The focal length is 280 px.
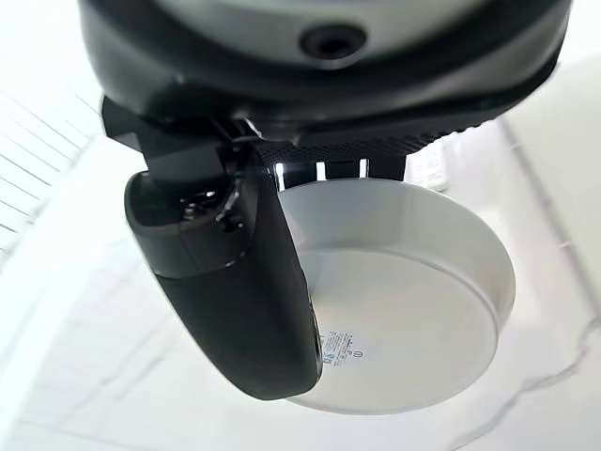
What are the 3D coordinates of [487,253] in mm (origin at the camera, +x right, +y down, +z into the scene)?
(72, 7, 109)

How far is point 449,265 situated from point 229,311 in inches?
2.95

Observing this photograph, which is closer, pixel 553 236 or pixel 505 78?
pixel 505 78

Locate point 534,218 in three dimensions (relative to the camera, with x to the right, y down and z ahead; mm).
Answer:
(406, -27, 492)

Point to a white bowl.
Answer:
(413, 311)

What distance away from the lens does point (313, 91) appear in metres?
0.05

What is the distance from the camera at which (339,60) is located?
47mm

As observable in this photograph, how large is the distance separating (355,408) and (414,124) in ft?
0.51

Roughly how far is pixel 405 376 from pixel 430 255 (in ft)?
0.23

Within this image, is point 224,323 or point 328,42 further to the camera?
point 224,323

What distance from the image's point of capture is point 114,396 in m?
0.80

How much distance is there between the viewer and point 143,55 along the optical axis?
0.04 m

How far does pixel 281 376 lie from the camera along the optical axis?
78 mm

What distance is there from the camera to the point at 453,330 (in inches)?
4.40

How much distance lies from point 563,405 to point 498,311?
41.5cm

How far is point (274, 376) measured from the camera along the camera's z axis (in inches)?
3.04

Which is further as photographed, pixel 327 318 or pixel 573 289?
pixel 573 289

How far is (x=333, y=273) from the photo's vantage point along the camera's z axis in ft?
0.33
